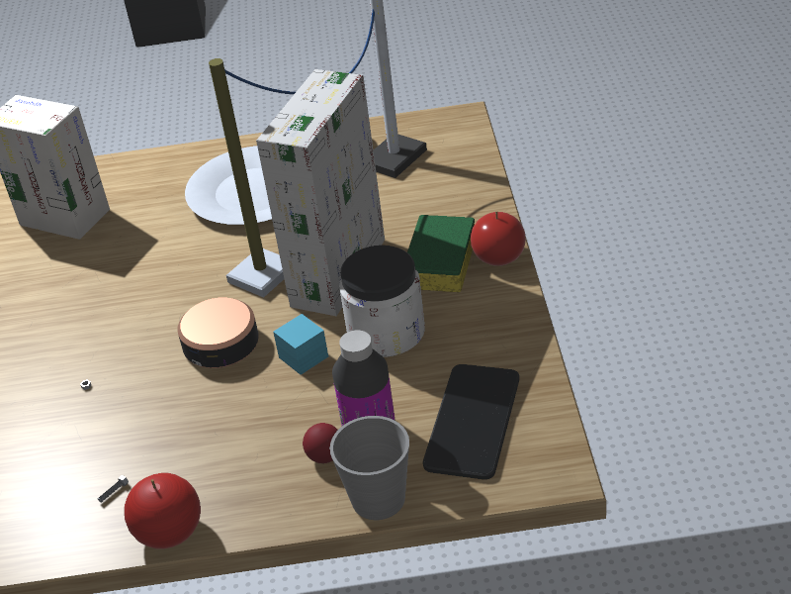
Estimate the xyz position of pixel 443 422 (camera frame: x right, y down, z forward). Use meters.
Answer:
(0.048, 0.125, 1.240)

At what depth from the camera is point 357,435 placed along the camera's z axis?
116.7cm

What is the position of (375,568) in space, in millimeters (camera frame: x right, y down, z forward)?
(-33, 441, 2013)

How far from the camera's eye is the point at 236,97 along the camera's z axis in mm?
3186

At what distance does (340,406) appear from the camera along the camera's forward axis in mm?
1210

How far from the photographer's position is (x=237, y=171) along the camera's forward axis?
1.35m

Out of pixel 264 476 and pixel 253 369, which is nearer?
pixel 264 476

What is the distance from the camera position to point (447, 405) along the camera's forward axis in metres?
1.26

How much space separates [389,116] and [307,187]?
318 mm

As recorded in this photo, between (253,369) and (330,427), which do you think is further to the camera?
(253,369)

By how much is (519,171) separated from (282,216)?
61.40 inches

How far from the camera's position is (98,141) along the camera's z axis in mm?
3092

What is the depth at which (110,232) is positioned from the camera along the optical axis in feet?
5.11

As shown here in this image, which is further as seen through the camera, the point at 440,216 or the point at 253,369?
the point at 440,216

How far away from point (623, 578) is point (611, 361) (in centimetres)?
49.2

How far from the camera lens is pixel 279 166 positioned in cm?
127.6

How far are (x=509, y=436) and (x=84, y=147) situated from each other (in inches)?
25.88

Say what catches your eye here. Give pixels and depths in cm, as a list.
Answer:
- phone [472, 422]: 123.6 cm
- can [218, 333]: 133.6 cm
